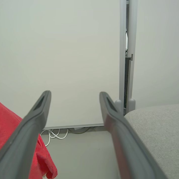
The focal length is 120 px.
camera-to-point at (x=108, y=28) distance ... 60.6 centimetres
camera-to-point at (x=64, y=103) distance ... 74.6 centimetres
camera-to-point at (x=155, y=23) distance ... 60.7 centimetres
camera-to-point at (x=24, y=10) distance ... 54.6 centimetres
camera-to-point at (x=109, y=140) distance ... 78.6 centimetres
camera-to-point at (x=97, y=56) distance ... 65.3 centimetres
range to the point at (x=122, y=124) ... 7.5 centimetres
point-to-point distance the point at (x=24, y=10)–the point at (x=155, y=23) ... 63.4 centimetres
